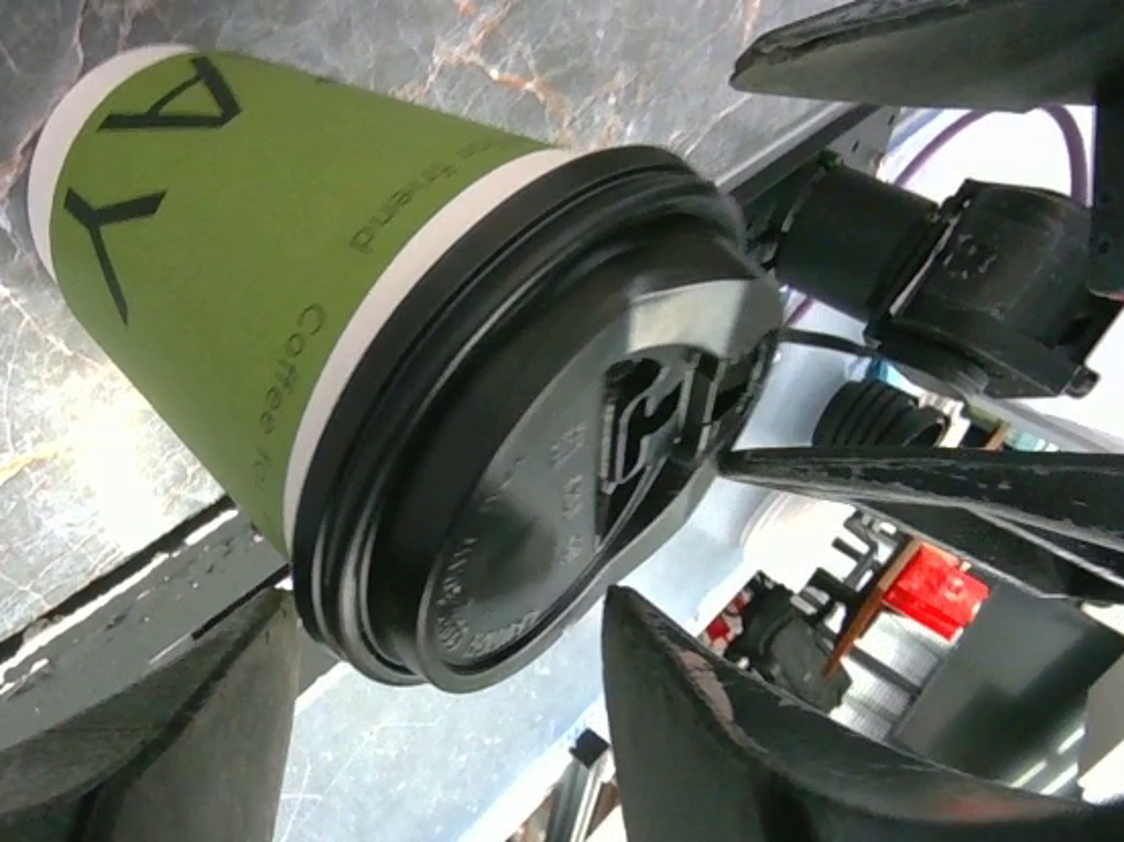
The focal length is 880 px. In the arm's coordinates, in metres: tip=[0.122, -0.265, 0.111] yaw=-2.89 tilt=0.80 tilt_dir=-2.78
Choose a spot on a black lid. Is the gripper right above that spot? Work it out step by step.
Black lid: pixel (535, 426)
Where the gripper would land: (445, 601)
Gap right in the image ~ -0.002 m
Gap up in the image ~ 0.051 m
Image right, in the arm's axes = (cos(yaw), sin(yaw)) = (cos(-2.89), sin(-2.89)) = (-0.969, -0.249)
Image up, in the arm's axes = (-sin(yaw), cos(yaw)) = (0.249, -0.969)
Move = gap right * image right + gap up * image up = -0.002 * (-0.969, -0.249) + 0.051 * (0.249, -0.969) = (0.015, -0.049) m
Target = tip + move = (0.122, -0.265) + (0.015, -0.049) = (0.137, -0.314) m
Distance to move = sqrt(0.015**2 + (-0.049)**2) = 0.051 m
Lined up (within 0.02 m)? 0.051 >= 0.02, so no
